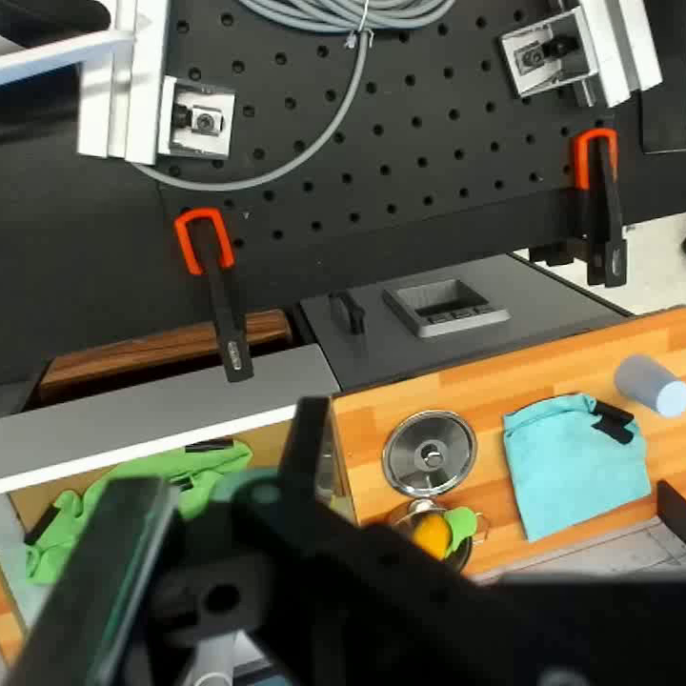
Operator: To grasp the metal lid, what opening width is needed?
1: 4.6 cm
2: 9.5 cm
3: 2.2 cm
4: 1.1 cm
Robot: 2
Operator: Judging by the image, how wide do you think the blue towel is?
1: 33.7 cm
2: 15.3 cm
Robot: 2
Operator: Camera distance of the metal lid?
1: 42.3 cm
2: 25.4 cm
3: 70.6 cm
4: 117.7 cm
Robot: 3
